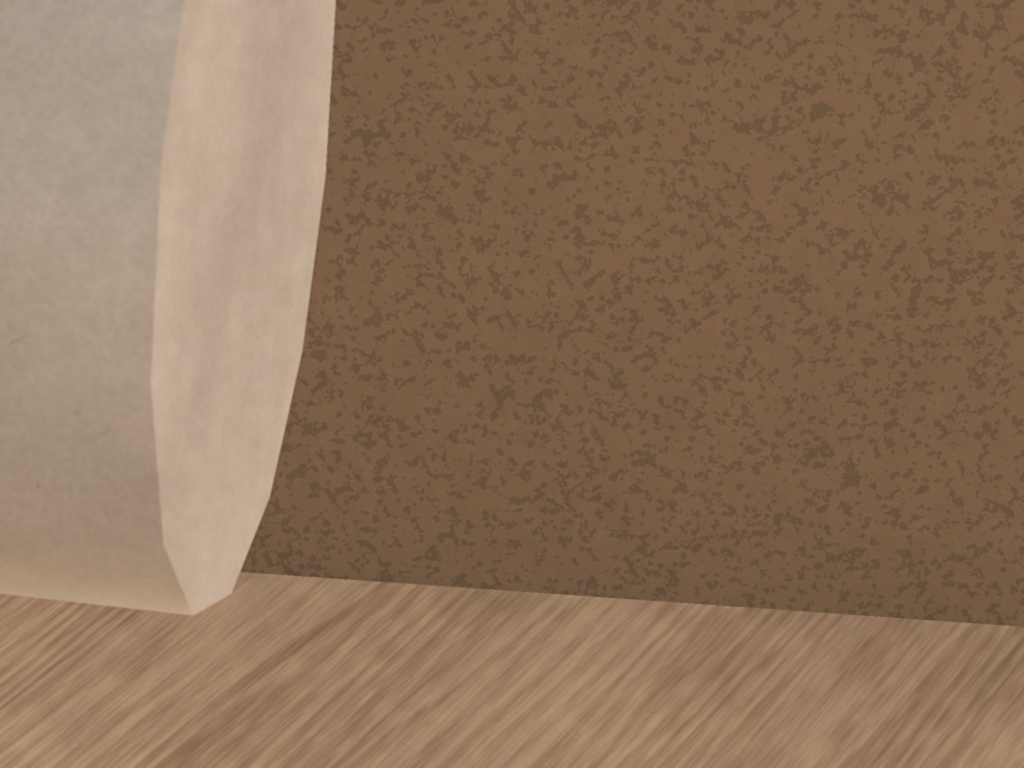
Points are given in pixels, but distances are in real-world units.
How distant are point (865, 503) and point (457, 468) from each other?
0.095m

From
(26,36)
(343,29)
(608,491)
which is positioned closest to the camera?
(26,36)

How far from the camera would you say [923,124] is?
754 millimetres

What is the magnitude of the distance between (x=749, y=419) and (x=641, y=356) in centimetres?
2.9

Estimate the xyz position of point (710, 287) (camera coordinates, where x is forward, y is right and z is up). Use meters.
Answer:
(0.776, 0.045, 0.022)

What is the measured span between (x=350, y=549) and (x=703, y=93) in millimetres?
143

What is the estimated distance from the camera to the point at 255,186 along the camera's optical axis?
409mm

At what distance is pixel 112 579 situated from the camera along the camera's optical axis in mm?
390

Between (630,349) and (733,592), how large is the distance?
0.069 m

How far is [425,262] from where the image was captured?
2.550ft

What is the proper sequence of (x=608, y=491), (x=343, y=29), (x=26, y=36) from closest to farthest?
(x=26, y=36) → (x=343, y=29) → (x=608, y=491)

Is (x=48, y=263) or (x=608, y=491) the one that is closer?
(x=48, y=263)

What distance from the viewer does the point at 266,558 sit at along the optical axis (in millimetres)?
817

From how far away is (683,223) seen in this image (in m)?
0.769

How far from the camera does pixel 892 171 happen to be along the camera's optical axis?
76.0cm

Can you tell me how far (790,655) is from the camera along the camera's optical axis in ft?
2.616

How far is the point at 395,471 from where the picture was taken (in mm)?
803

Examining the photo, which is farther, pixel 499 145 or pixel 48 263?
pixel 499 145

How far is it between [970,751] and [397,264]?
16.8 cm

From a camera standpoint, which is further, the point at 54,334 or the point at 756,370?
the point at 756,370

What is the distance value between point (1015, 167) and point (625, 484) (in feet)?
0.388

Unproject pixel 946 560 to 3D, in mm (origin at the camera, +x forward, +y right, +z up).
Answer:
(806, 101, -41)

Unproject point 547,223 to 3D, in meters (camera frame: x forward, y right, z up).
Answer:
(0.771, 0.008, 0.036)
